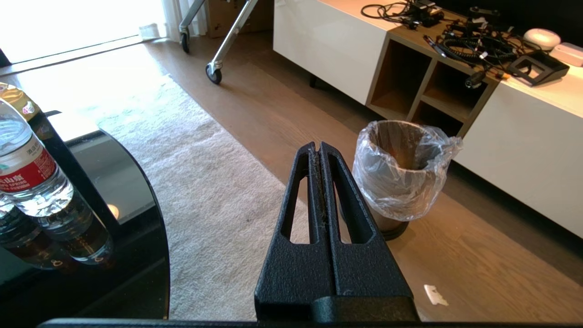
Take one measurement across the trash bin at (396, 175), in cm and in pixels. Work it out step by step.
Physical size: about 22.2 cm
Edge pixels: (354, 155), (438, 195)
Size in the image = sqrt((438 - 354)^2 + (195 - 155)^2) = 93 px
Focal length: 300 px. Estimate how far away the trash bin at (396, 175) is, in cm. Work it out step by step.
Distance = focal length * physical size / size in the image = 300 * 22.2 / 93 = 71.6 cm
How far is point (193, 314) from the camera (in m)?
0.746
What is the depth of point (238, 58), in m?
1.640
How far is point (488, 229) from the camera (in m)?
0.976
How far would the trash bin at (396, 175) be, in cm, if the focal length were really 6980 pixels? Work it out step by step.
Distance = focal length * physical size / size in the image = 6980 * 22.2 / 93 = 1666.2 cm
